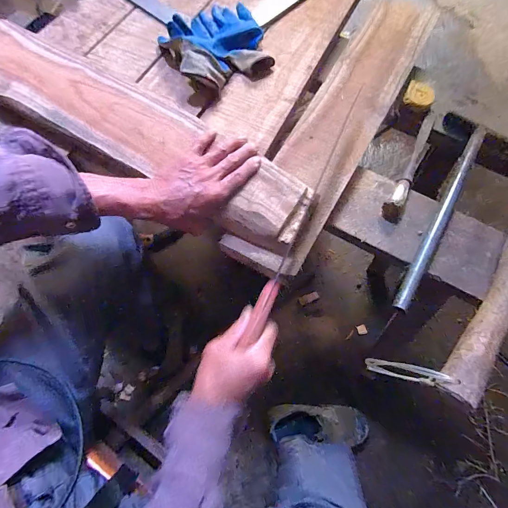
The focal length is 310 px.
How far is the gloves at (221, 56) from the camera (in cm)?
55.7
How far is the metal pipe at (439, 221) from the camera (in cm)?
48.7
